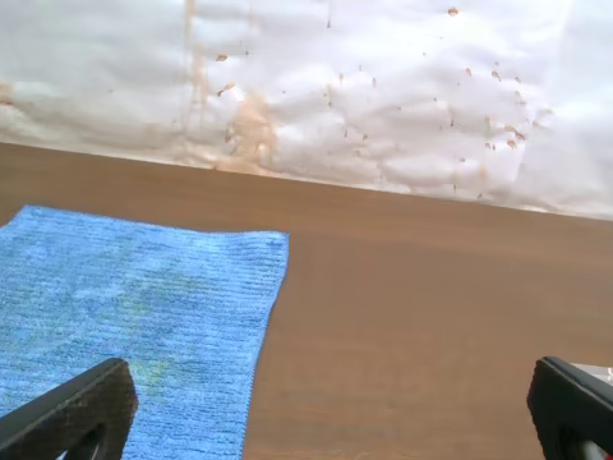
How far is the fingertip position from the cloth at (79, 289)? Around 340 mm
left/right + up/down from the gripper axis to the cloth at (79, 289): 227 mm left, 132 mm down
